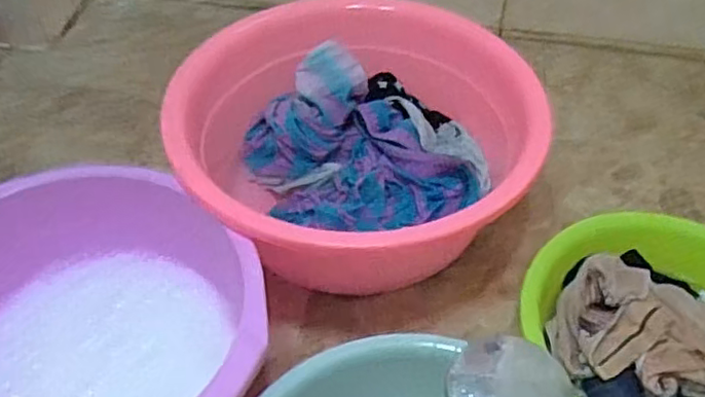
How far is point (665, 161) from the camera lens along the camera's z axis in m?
1.011

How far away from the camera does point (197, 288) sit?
31.73 inches

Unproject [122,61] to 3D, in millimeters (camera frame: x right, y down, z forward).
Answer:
(-382, -229, 1126)

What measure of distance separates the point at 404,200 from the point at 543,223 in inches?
8.42

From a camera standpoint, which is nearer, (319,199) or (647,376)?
(647,376)

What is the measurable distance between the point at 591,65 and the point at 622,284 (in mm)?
527

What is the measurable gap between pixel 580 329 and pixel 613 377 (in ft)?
0.225

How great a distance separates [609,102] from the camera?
1106 mm

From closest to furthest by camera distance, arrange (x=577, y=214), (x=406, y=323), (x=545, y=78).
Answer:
(x=406, y=323) → (x=577, y=214) → (x=545, y=78)

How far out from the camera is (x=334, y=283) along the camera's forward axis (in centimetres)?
84.8

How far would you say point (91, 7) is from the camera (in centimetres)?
122.1

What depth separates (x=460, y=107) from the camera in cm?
95.9

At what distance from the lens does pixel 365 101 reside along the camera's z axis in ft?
3.180

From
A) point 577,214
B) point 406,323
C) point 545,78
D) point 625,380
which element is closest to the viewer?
point 625,380

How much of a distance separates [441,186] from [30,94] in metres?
0.663

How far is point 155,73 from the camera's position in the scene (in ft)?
3.643

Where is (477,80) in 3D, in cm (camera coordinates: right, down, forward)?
(17.3, -16.3, 91.8)

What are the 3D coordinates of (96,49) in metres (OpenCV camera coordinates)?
(-0.432, -0.250, 1.140)

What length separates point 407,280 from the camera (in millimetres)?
866

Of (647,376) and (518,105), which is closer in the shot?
(647,376)

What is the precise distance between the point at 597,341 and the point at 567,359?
39 millimetres

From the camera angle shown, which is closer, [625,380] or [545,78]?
[625,380]

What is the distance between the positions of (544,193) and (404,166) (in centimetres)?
21.9
